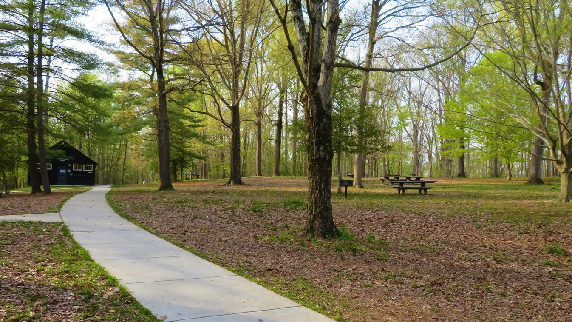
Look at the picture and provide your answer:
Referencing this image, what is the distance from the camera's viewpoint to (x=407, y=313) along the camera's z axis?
4.34m

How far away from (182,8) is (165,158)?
21.6ft

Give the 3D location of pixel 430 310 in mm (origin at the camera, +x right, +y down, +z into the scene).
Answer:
(1611, 1664, 4476)

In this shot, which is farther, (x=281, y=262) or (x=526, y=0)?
(x=526, y=0)

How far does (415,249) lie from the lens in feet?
24.5

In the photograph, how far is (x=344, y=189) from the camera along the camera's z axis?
17.9 metres

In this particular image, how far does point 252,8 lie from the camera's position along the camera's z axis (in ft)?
58.1

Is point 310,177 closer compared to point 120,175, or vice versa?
point 310,177

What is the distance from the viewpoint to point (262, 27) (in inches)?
794

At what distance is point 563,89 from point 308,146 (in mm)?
8281

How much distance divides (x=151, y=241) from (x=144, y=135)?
99.9 feet

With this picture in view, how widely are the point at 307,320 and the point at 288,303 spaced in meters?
0.51

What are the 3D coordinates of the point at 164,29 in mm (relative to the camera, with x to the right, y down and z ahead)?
(-5093, -5498, 16615)

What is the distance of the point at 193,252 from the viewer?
21.3 feet

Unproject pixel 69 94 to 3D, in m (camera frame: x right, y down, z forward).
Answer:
(-9.34, -2.88, 17.14)

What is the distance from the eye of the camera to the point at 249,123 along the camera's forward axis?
4326 centimetres

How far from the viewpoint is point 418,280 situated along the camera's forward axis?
5.57m

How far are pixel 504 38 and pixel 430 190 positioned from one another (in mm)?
9386

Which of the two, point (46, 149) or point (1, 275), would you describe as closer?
point (1, 275)

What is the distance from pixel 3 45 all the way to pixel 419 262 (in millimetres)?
17755

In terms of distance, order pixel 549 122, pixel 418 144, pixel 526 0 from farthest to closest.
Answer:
pixel 418 144
pixel 549 122
pixel 526 0

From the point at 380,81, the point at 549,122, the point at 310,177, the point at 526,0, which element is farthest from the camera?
the point at 380,81

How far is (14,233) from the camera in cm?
715
